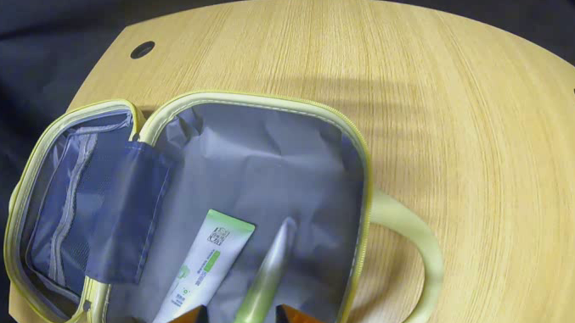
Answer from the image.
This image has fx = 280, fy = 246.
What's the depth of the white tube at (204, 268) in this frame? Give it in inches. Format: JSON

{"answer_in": 8.8}

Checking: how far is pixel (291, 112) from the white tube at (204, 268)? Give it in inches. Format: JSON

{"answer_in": 7.1}

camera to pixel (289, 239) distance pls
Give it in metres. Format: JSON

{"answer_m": 0.237}

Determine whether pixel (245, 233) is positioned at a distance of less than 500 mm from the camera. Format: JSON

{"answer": true}

